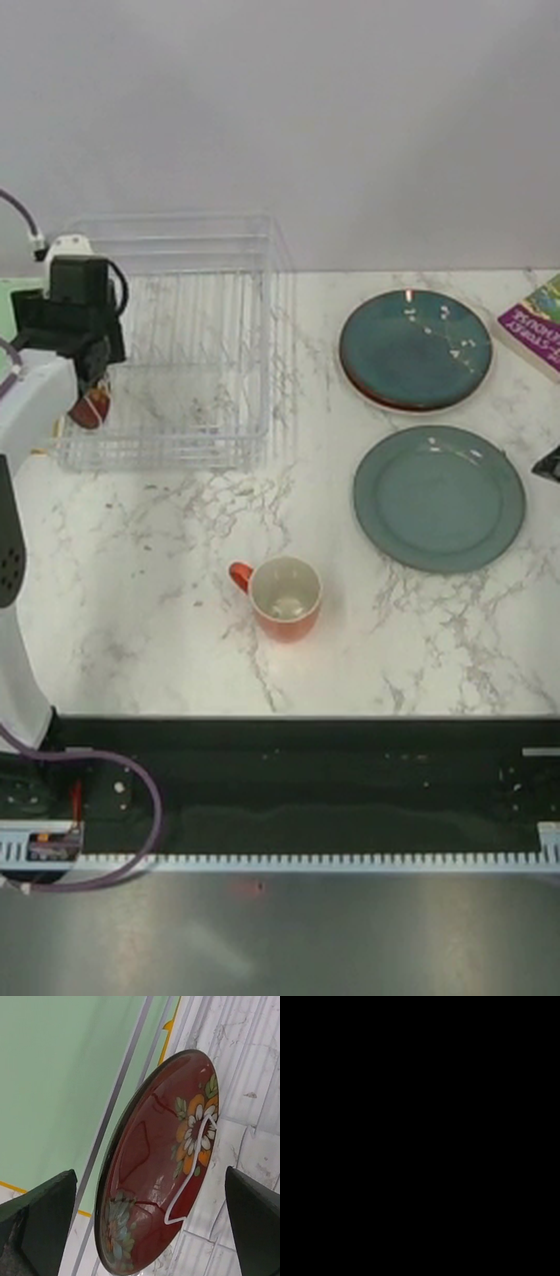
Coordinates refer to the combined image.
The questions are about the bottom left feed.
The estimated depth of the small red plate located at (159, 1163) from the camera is eight inches.
